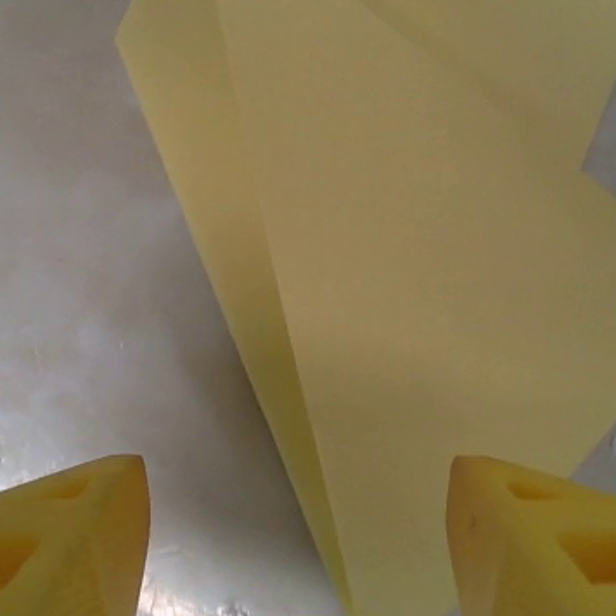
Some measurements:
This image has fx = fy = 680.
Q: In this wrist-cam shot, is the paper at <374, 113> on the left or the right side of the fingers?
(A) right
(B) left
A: (A)
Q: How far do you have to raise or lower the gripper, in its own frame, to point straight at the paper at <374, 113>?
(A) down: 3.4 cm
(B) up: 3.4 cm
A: (B)
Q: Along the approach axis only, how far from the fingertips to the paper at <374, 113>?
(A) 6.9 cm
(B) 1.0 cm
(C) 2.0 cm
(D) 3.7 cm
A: (A)
